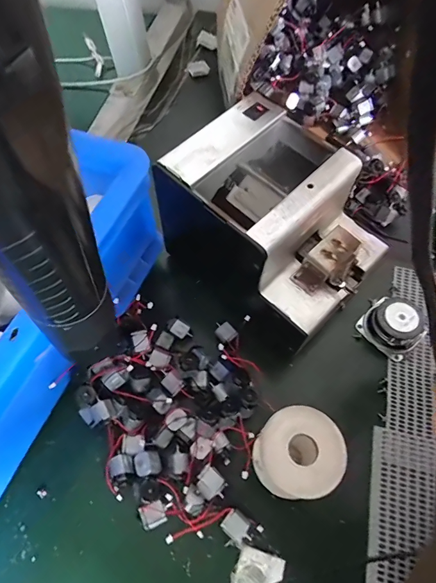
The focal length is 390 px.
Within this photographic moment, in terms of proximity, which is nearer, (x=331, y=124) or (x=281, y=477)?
(x=281, y=477)

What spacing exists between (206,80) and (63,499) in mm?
562

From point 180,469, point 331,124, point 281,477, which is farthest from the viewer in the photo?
point 331,124

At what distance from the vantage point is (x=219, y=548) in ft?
1.047

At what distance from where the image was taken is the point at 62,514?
325 millimetres

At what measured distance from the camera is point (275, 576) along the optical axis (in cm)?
30.9

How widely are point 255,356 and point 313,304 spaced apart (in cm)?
11.2

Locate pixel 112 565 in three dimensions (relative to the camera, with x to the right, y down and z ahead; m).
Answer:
(-0.085, 0.219, 0.313)

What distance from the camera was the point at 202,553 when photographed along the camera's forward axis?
31.7cm

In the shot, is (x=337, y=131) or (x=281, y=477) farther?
(x=337, y=131)

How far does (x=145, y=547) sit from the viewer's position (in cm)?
31.8

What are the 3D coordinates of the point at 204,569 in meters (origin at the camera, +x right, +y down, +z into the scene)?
(-0.011, 0.221, 0.312)

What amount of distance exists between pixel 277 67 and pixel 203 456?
506mm

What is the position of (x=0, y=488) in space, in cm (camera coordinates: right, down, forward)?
(-17.3, 15.7, 30.7)

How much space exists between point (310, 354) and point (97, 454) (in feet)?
0.754

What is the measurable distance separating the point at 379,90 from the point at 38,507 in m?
0.590

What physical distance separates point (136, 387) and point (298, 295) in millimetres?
170

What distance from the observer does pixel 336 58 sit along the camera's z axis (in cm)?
51.5

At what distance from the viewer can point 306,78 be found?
0.506 meters

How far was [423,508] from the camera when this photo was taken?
1.080ft

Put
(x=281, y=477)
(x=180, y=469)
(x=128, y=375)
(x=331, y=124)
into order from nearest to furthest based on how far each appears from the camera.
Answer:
1. (x=281, y=477)
2. (x=180, y=469)
3. (x=128, y=375)
4. (x=331, y=124)

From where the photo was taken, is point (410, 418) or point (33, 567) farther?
point (410, 418)

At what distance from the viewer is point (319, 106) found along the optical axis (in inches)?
20.32
